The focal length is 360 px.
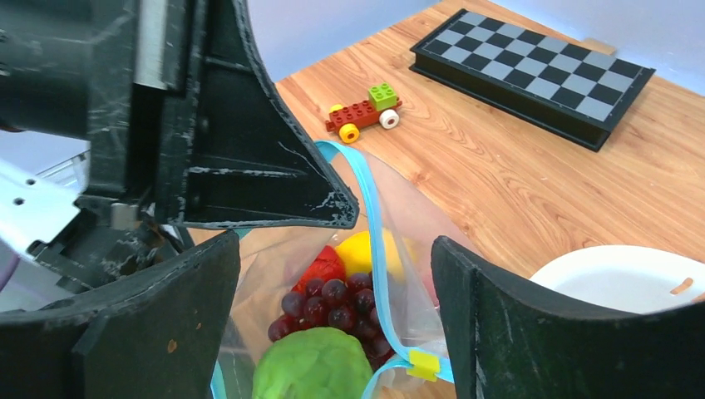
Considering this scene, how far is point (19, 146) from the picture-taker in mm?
526

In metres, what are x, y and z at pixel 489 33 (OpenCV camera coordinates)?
(0.233, -0.272, 0.588)

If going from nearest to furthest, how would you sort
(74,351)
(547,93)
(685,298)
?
(74,351) < (685,298) < (547,93)

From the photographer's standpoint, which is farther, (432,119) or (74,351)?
(432,119)

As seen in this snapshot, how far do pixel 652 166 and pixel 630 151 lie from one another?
0.101 ft

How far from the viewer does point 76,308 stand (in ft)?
0.233

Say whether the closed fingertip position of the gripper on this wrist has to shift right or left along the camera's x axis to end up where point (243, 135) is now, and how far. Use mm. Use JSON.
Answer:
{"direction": "left", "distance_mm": 35}

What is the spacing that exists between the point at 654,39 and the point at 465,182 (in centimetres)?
39.2

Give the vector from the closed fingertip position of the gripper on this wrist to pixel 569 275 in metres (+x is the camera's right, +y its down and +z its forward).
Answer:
(0.153, 0.034, 0.086)

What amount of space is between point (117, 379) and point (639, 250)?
0.293m

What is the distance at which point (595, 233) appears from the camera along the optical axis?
40.5 cm

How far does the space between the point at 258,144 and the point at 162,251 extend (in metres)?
0.266

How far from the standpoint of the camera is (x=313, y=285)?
30.0cm

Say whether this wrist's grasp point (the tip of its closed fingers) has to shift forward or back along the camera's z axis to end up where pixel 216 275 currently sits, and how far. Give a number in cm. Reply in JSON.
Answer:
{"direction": "back", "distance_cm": 2.6}

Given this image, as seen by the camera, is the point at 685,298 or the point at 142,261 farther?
the point at 142,261

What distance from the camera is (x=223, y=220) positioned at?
145 millimetres

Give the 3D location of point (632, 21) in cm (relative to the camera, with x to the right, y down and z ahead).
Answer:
(44.1, -27.5, 55.0)

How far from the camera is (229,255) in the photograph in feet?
0.448

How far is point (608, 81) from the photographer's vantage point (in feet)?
1.625

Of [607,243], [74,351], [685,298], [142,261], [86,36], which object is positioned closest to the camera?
[74,351]

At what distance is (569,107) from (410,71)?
252 mm

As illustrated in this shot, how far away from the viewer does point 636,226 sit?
15.99 inches

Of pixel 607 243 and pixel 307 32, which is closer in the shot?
pixel 607 243

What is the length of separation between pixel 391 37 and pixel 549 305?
68.2 cm

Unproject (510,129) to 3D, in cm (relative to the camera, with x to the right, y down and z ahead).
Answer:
(23.3, -9.8, 51.1)

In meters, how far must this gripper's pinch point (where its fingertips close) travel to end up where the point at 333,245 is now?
0.220

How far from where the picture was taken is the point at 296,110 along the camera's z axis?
0.580 metres
